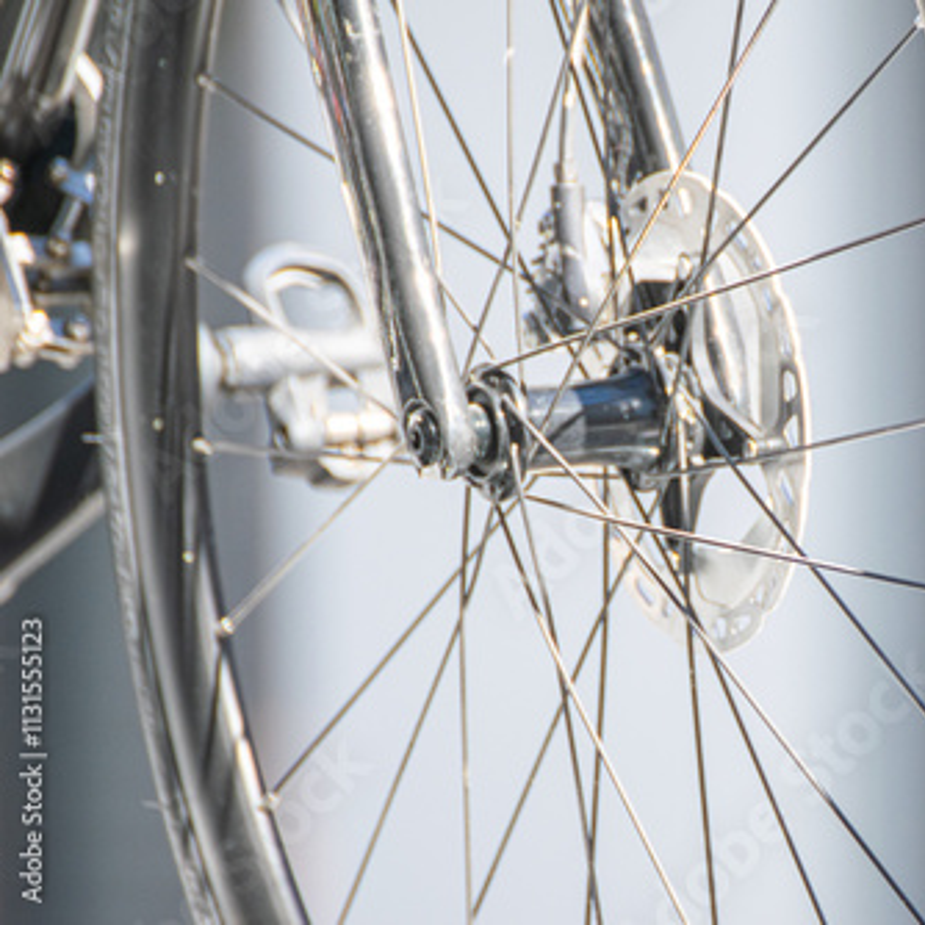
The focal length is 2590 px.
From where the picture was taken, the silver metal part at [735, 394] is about 92 cm away.
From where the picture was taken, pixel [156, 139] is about 102 cm away.
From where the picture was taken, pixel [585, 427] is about 90 cm away.
